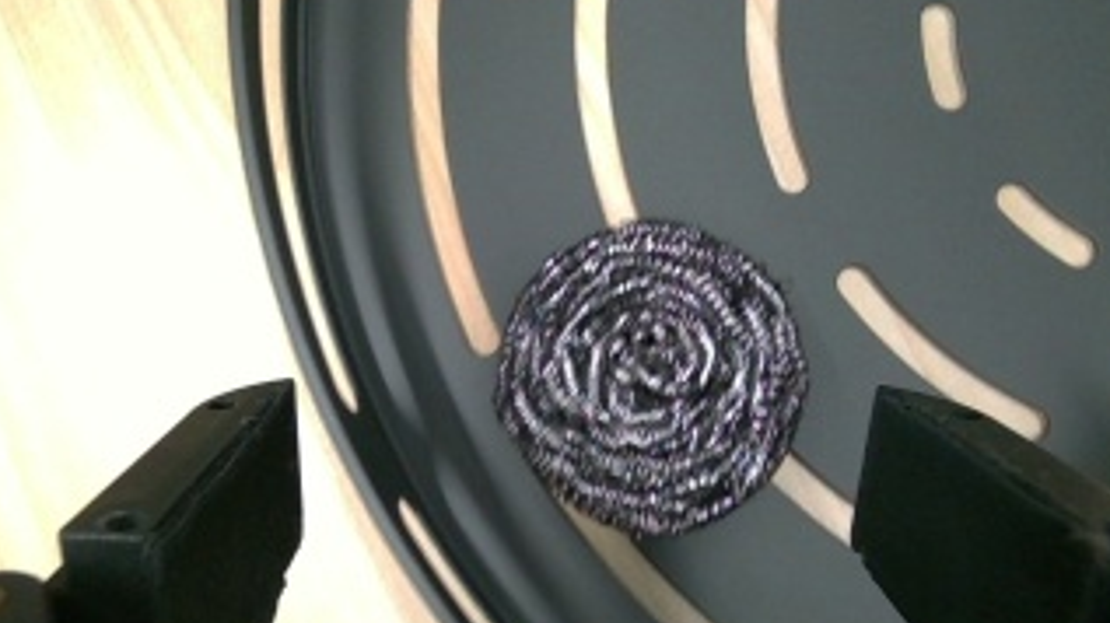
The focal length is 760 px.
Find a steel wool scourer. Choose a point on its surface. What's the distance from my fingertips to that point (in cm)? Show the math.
Where the fingertips would meet: at (562, 425), depth ≈ 11.2 cm
Steel wool scourer: at (653, 372), depth ≈ 13.5 cm
Ahead = object depth - fingertip depth = 13.5 - 11.2 = 2.3 cm
Right of the fingertips ≈ 1.8 cm
Down from the fingertips ≈ -0.8 cm
Total distance = sqrt(ahead^2 + right^2 + down^2) = sqrt(2.3^2 + 1.8^2 + (-0.8)^2) = 3.0 cm
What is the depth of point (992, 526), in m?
0.073
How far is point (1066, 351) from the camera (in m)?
0.167
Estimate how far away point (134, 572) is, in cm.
6.3
